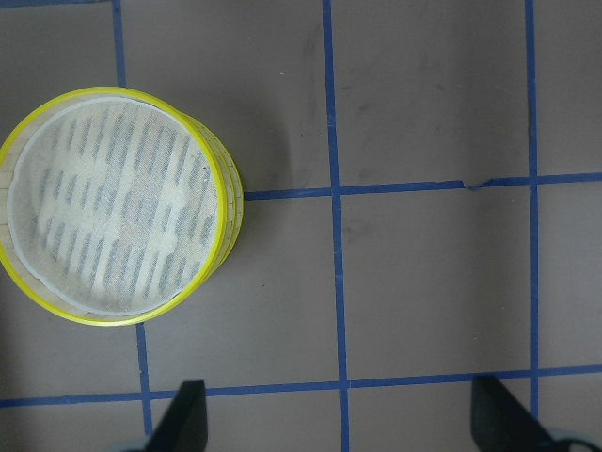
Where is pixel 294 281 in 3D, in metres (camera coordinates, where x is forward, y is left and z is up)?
(0.520, 0.009, -0.064)

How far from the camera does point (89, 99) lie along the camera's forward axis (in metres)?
0.381

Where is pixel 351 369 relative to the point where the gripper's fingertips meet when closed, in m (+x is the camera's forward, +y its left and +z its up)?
(0.369, -0.047, -0.114)

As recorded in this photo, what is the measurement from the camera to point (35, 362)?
0.525 meters

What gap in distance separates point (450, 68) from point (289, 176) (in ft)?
0.727

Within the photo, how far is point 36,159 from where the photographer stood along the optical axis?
404 millimetres

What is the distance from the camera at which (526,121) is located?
50.4cm

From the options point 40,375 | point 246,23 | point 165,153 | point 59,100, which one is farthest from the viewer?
point 40,375

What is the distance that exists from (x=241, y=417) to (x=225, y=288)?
16.1 centimetres

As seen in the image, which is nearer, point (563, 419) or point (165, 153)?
point (165, 153)

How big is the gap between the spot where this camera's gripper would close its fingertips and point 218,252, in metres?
0.255

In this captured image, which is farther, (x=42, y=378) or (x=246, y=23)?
(x=42, y=378)

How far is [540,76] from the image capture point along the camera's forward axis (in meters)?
0.500

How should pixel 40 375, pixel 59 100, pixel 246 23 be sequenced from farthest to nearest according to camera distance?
1. pixel 40 375
2. pixel 246 23
3. pixel 59 100

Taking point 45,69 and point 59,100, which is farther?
point 45,69

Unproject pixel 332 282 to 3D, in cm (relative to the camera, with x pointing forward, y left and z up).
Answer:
(52.0, -3.6, -6.6)

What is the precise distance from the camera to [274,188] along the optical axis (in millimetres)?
511

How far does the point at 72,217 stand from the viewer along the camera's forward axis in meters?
0.419

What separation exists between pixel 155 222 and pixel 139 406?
254 mm

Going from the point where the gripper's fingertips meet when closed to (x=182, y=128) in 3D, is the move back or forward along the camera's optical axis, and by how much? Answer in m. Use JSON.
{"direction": "forward", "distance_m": 0.250}

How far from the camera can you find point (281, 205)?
512 millimetres

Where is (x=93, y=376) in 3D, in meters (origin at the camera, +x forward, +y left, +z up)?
(0.527, 0.253, -0.180)

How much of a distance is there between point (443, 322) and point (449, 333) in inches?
0.62

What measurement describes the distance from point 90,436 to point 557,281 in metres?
0.596

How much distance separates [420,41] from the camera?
49.7 centimetres

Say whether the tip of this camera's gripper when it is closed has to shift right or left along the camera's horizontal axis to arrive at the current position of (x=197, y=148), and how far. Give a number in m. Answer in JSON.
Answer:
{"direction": "left", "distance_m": 0.112}

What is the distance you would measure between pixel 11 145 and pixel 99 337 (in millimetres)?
248
